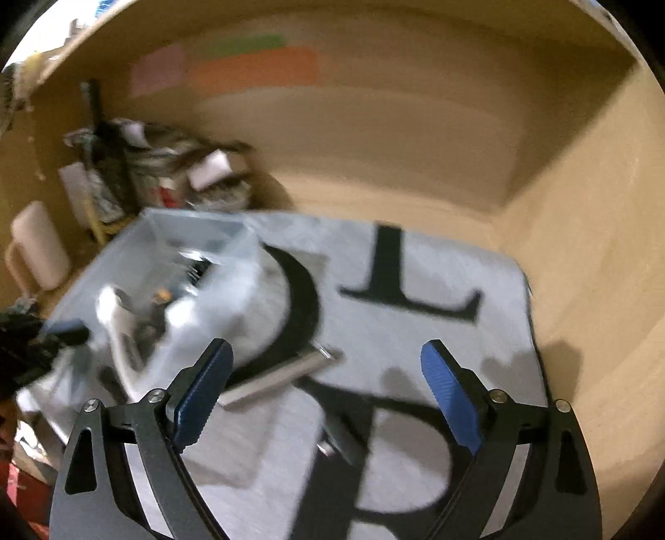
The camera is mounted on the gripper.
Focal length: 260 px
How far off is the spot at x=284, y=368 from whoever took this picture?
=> It's roughly 19.9 centimetres from the lens.
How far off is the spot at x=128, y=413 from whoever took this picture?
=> It's roughly 5.4 centimetres from the lens.
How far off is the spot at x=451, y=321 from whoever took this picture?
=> It's roughly 24.9 centimetres from the lens.
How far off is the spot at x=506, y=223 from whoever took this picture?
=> It's roughly 32.8 centimetres from the lens.
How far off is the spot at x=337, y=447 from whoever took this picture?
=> It's roughly 16.1 centimetres from the lens.
